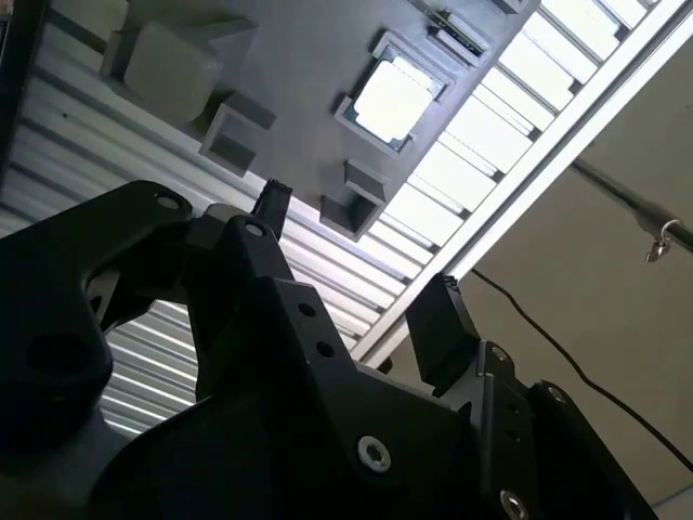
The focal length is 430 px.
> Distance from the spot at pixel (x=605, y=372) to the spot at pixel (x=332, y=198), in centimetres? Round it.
Approximately 169 cm
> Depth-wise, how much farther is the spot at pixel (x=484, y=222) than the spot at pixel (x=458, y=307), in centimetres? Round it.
Approximately 23 cm
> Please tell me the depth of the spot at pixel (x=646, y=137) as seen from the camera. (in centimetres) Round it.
Approximately 116 cm
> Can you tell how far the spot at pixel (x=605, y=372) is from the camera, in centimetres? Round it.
Approximately 161 cm
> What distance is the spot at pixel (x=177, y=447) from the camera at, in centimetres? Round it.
Approximately 6 cm
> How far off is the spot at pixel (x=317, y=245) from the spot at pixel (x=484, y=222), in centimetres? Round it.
Approximately 14 cm
